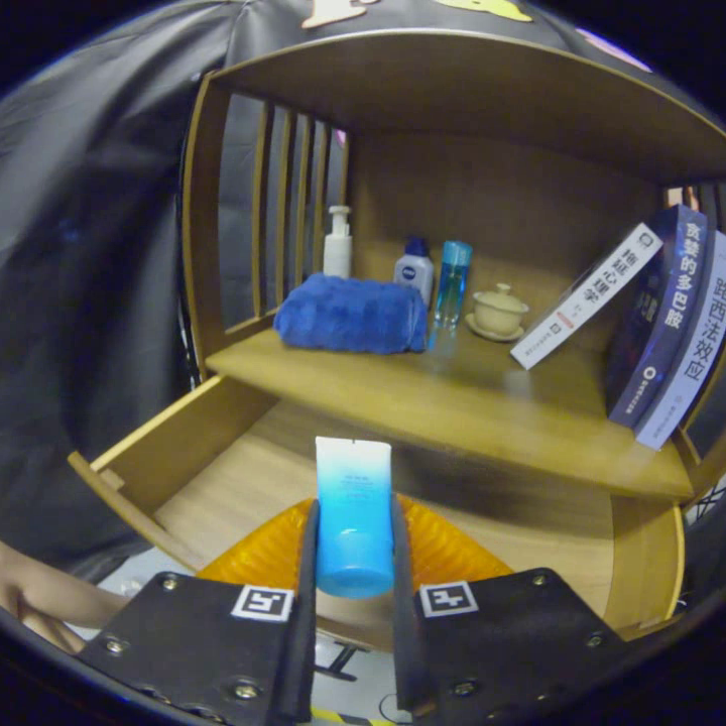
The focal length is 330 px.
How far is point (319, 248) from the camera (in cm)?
46.0
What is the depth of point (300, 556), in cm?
9.1
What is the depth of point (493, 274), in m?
0.465
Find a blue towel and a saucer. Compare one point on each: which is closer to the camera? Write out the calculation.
Blue towel: pixel (360, 316), depth ≈ 33.5 cm
Saucer: pixel (503, 339), depth ≈ 40.8 cm
Comparison: 33.5 < 40.8
Answer: blue towel
